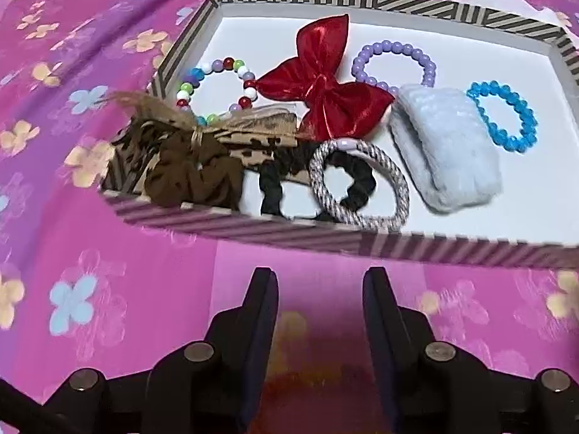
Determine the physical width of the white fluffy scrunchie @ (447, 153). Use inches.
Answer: Just about 2.2 inches.
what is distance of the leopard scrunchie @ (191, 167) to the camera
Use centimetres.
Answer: It's about 17.8 centimetres away.
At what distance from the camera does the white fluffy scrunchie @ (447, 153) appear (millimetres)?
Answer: 208 millimetres, roughly.
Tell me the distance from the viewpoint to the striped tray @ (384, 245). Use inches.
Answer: The camera is 7.5 inches from the striped tray @ (384, 245).
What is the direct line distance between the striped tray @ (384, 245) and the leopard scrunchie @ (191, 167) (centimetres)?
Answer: Around 10.3 centimetres.
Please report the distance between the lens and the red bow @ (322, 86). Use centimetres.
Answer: 25.7 centimetres or so.
